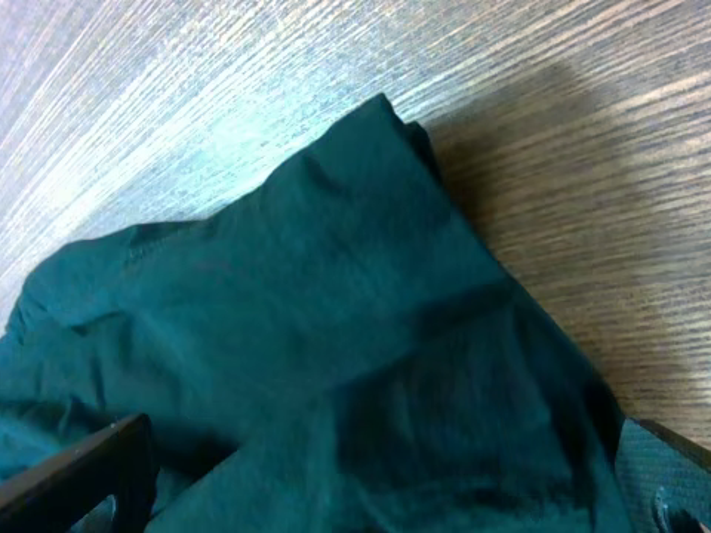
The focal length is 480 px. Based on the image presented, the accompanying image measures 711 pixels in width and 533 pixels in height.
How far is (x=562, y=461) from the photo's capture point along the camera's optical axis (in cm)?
11.5

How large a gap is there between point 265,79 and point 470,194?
0.092 m

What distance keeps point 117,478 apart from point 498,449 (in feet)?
0.278

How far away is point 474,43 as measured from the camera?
0.128 m

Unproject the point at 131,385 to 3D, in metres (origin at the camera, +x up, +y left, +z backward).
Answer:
(-0.057, 0.106, -0.238)

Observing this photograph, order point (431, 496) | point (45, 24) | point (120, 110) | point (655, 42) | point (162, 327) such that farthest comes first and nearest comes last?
point (45, 24), point (120, 110), point (162, 327), point (431, 496), point (655, 42)

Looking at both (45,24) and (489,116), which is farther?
(45,24)

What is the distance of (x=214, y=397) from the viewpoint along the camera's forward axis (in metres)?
0.212

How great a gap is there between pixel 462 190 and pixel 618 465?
8.1cm

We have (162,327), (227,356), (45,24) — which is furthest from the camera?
(45,24)

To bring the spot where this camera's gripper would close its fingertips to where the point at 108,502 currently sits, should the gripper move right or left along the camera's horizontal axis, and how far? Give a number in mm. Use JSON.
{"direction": "left", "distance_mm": 49}

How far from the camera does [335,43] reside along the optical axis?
0.157m

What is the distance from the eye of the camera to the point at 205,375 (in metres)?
0.212

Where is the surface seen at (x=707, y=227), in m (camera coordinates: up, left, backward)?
(0.009, -0.080, -0.102)

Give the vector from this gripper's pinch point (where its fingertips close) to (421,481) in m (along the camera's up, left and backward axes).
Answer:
(-0.021, -0.009, -0.029)

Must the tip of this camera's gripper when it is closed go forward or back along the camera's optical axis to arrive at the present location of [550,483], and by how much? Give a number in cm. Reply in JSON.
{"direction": "forward", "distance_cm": 2.1}

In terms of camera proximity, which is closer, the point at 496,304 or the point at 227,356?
the point at 496,304

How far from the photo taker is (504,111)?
0.127m

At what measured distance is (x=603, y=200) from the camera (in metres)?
0.115

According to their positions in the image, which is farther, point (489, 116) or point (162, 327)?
point (162, 327)

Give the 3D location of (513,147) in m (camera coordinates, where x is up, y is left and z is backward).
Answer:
(0.032, -0.043, -0.127)

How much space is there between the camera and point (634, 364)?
118 millimetres

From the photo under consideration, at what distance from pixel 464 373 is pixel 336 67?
0.105m

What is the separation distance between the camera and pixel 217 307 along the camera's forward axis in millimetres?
193

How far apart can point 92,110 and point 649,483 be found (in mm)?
289

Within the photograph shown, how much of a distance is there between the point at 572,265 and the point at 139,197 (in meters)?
0.212

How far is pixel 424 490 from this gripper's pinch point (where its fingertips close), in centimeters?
3.8
